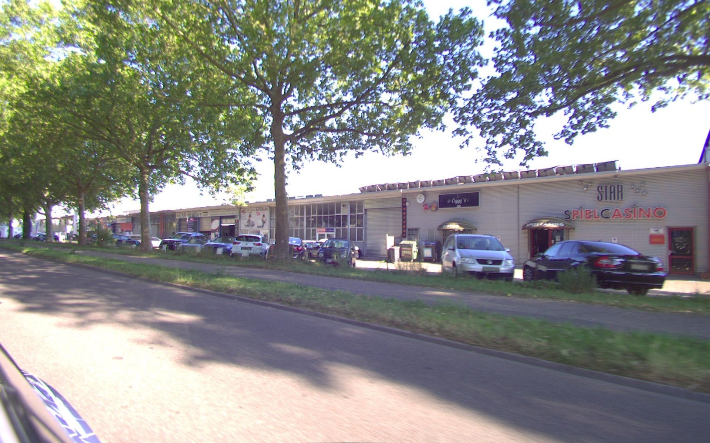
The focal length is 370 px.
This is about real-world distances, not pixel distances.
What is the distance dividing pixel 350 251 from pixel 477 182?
42.5ft

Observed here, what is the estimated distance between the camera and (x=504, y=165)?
12.0 m

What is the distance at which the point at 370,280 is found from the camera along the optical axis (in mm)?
10818

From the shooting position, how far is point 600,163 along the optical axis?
20568 millimetres

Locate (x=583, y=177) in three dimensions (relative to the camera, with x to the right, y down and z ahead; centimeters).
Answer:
(1283, -230, 2023)

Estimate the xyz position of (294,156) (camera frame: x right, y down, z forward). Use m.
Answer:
(-3.19, -3.63, 21.54)

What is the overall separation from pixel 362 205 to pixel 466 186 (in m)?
9.43

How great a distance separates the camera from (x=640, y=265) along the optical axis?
883 centimetres

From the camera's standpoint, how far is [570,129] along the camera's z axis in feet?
38.4

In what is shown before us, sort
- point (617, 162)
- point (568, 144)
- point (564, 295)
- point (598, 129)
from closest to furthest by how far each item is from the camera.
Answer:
point (564, 295) < point (598, 129) < point (568, 144) < point (617, 162)

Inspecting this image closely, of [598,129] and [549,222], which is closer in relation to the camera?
[598,129]

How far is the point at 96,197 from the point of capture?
41.1 meters

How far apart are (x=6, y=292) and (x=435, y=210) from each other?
22722 mm

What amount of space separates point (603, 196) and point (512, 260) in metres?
12.9

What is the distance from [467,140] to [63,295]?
41.1 ft

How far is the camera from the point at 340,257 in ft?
45.6

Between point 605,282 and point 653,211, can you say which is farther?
point 653,211

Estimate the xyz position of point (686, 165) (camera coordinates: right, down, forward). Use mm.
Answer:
(15929, -2535, 17465)

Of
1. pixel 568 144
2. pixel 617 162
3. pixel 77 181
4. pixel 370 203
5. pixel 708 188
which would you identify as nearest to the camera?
pixel 568 144

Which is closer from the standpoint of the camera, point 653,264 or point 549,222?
point 653,264

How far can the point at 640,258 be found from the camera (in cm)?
884

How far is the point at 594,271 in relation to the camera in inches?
347

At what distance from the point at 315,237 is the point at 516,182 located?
732 inches
